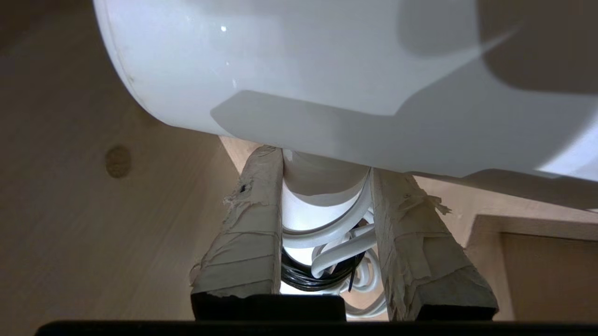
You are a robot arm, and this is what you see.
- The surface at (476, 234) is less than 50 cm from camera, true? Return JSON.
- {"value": true}
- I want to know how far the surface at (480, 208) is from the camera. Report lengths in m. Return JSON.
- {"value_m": 0.177}
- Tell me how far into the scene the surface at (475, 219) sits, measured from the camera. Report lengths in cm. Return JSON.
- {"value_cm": 18.3}
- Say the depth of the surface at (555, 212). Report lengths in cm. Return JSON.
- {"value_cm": 16.7}
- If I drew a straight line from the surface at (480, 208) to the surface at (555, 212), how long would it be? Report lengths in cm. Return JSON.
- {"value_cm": 3.9}
